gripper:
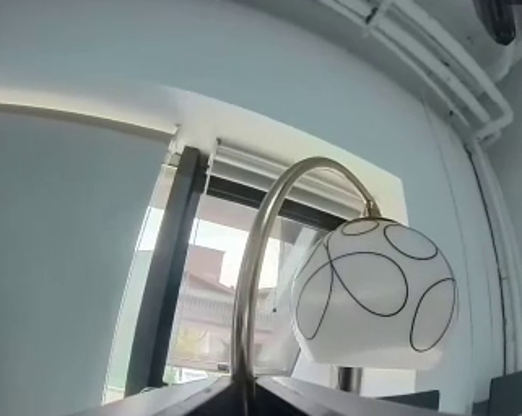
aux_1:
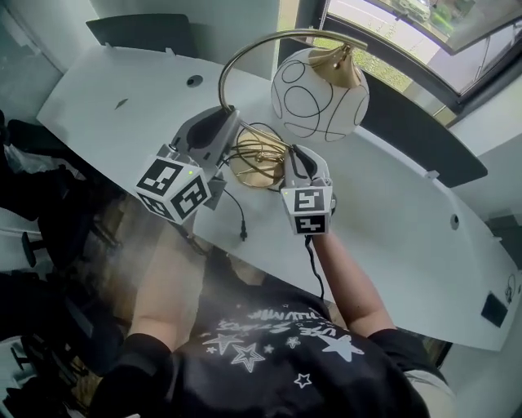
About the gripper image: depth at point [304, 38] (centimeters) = 121.1
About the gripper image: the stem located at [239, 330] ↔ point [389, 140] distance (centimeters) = 116.0
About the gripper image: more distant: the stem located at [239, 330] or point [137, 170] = point [137, 170]
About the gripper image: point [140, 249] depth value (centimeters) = 60.5
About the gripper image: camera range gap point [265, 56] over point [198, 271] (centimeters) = 15.0
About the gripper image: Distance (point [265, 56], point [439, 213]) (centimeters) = 99.4
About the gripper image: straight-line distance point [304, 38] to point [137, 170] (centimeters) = 111.8
